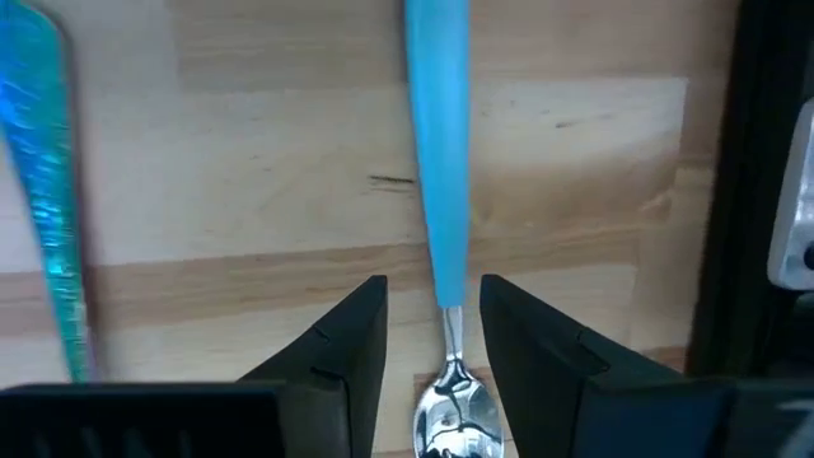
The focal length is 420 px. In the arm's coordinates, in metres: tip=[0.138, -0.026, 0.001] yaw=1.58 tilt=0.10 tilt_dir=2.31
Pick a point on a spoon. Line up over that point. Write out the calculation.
Spoon: pixel (455, 424)
Where the gripper would land: (440, 282)
Error right in the image ≈ 0.007 m
Error up in the image ≈ -0.049 m
Image right, in the arm's axes = (cos(yaw), sin(yaw)) = (cos(1.58), sin(1.58)) = (-0.009, 1.000)
Image up, in the arm's axes = (-sin(yaw), cos(yaw)) = (-1.000, -0.009)
Move = error right × image right + error up × image up = 0.007 × (-0.009, 1.000) + (-0.049) × (-1.000, -0.009) = (0.049, 0.007) m
Target = tip + move = (0.138, -0.026) + (0.049, 0.007) = (0.187, -0.019) m
Distance to move = √(0.049² + 0.007²) = 0.049 m
Already lined up (within 0.02 m)? 0.049 ≥ 0.02, so no
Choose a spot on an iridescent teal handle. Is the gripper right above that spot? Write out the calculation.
Iridescent teal handle: pixel (34, 103)
Where the gripper would land: (440, 282)
Error right in the image ≈ -0.100 m
Error up in the image ≈ 0.050 m
Image right, in the arm's axes = (cos(yaw), sin(yaw)) = (cos(1.58), sin(1.58)) = (-0.009, 1.000)
Image up, in the arm's axes = (-sin(yaw), cos(yaw)) = (-1.000, -0.009)
Move = error right × image right + error up × image up = -0.100 × (-0.009, 1.000) + 0.050 × (-1.000, -0.009) = (-0.049, -0.100) m
Target = tip + move = (0.138, -0.026) + (-0.049, -0.100) = (0.089, -0.126) m
Distance to move = √((-0.049)² + (-0.100)²) = 0.111 m
Lined up (within 0.02 m)? 0.111 ≥ 0.02, so no
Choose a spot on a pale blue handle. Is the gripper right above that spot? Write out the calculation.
Pale blue handle: pixel (436, 18)
Where the gripper would land: (440, 282)
Error right in the image ≈ -0.002 m
Error up in the image ≈ 0.069 m
Image right, in the arm's axes = (cos(yaw), sin(yaw)) = (cos(1.58), sin(1.58)) = (-0.009, 1.000)
Image up, in the arm's axes = (-sin(yaw), cos(yaw)) = (-1.000, -0.009)
Move = error right × image right + error up × image up = -0.002 × (-0.009, 1.000) + 0.069 × (-1.000, -0.009) = (-0.069, -0.003) m
Target = tip + move = (0.138, -0.026) + (-0.069, -0.003) = (0.069, -0.029) m
Distance to move = √((-0.069)² + (-0.003)²) = 0.069 m
Lined up (within 0.02 m)? 0.069 ≥ 0.02, so no
